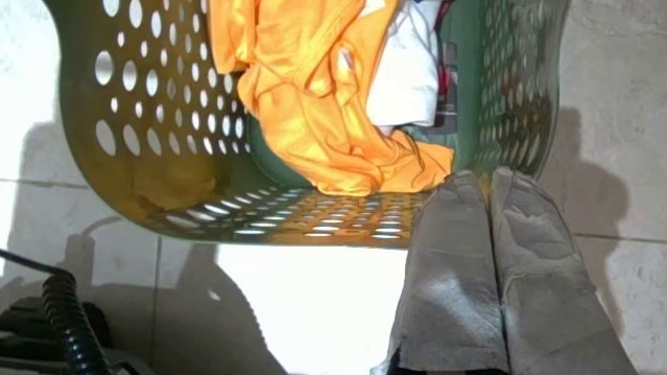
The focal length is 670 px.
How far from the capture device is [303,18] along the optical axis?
522 mm

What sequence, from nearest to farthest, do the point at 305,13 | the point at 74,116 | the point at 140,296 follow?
the point at 74,116 → the point at 305,13 → the point at 140,296

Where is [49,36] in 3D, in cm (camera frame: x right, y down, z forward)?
(-25.9, -14.0, 67.6)

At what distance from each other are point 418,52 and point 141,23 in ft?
0.713

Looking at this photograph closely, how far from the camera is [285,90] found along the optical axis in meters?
0.554

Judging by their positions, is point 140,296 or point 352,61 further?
point 140,296

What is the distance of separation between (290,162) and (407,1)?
0.539 ft

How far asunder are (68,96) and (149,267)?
32.1cm

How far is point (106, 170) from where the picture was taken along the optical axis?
14.66 inches

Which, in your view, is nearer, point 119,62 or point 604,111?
point 119,62

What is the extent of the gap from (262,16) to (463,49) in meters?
0.189

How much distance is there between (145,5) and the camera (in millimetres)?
438

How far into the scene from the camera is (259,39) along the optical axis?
53.5 cm

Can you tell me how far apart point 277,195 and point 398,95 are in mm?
126

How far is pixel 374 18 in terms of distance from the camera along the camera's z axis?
1.746 ft

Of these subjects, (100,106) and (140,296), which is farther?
(140,296)

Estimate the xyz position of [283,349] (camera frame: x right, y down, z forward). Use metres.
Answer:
(-0.045, 0.150, 0.640)

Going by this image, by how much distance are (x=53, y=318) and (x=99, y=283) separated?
24.7 centimetres

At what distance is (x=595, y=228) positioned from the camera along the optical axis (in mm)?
602

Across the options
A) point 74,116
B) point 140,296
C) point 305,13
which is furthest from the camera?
point 140,296

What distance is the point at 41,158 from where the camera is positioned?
2.212ft

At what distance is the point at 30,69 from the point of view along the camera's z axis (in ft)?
2.223

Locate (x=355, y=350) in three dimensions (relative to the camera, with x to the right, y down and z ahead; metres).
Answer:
(0.021, 0.151, 0.631)
